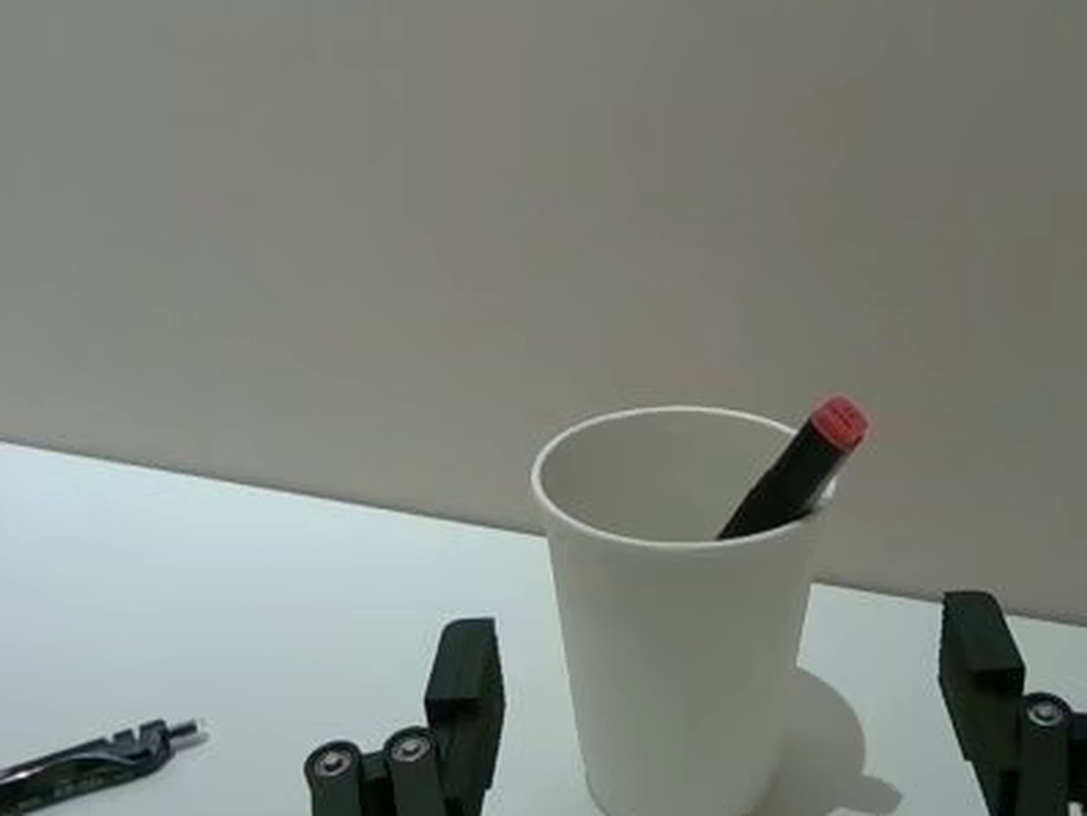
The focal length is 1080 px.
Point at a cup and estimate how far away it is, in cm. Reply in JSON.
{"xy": [680, 625], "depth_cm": 27.5}
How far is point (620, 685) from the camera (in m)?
0.287
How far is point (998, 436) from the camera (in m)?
0.402
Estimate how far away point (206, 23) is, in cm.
44.2
